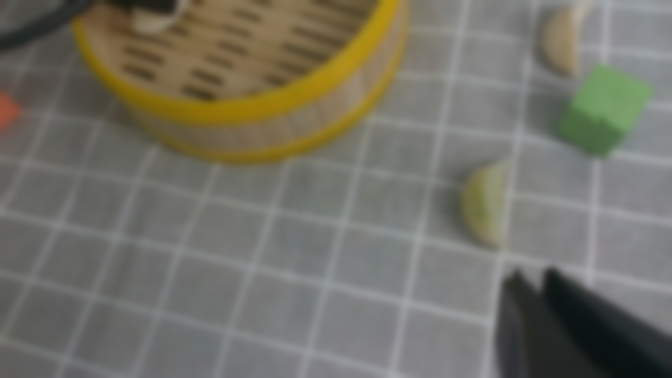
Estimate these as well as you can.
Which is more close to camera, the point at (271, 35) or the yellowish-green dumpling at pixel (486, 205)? the yellowish-green dumpling at pixel (486, 205)
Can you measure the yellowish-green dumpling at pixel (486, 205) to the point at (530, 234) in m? 0.036 meters
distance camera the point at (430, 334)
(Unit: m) 0.272 meters
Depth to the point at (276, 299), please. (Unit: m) 0.292 meters
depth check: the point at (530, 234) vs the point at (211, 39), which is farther the point at (211, 39)
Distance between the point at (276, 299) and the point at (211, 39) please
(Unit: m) 0.196 meters
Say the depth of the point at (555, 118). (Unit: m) 0.315 meters
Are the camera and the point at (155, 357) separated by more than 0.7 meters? no
